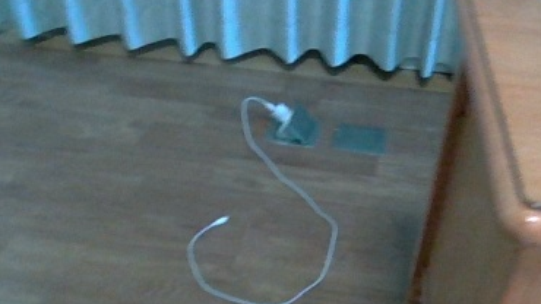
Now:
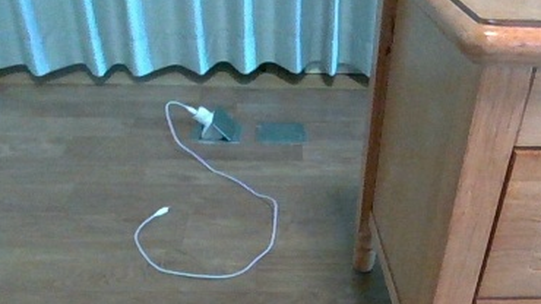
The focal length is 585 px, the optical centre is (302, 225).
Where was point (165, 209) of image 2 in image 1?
[225, 218]
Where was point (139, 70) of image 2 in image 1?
[228, 52]
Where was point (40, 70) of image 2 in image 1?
[133, 44]
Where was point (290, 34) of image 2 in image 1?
[386, 29]
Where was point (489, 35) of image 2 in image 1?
[531, 222]
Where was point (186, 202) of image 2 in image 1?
[247, 212]
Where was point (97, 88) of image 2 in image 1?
[185, 66]
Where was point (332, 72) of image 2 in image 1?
[427, 73]
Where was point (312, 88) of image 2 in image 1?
[403, 87]
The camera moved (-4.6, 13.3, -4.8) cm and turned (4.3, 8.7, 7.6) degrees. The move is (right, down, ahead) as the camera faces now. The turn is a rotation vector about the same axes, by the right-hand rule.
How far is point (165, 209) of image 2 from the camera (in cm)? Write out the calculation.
Same point in image 1: (225, 218)
Lens distortion: small
Corrected for the turn = (225, 218) rotated by (-4.3, -8.7, -7.6) degrees = (135, 279)
Disparity in y = 279 - 209 = 70 px
Pixels from centre = 279 - 225 = 54 px
Depth = (focal length × move down - pixels from centre × move ahead) / disparity = (585 × 13.3 - 54 × (-4.8)) / 70 = (7780.5 - (-259.2)) / 70 = 8039.7 / 70 = 114.9 cm
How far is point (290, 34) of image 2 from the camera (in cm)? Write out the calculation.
Same point in image 1: (386, 29)
Lens distortion: small
Corrected for the turn = (386, 29) rotated by (-4.3, -8.7, -7.6) degrees = (273, 75)
Disparity in y = 75 - 34 = 41 px
Pixels from centre = 75 - 225 = -150 px
Depth = (focal length × move down - pixels from centre × move ahead) / disparity = (585 × 13.3 - (-150) × (-4.8)) / 41 = (7780.5 - 720) / 41 = 7060.5 / 41 = 172.2 cm
